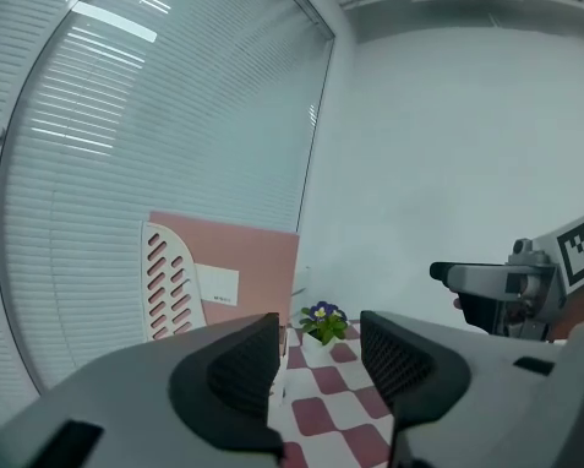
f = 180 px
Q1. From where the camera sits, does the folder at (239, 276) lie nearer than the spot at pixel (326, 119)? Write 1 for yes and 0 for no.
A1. 1

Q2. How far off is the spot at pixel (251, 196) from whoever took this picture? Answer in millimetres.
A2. 724

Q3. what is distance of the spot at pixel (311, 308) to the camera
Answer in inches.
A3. 16.9

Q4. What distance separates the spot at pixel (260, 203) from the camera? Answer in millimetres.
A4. 763

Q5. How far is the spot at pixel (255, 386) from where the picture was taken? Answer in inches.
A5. 2.9

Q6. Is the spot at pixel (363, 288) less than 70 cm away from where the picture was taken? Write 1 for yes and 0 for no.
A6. 0

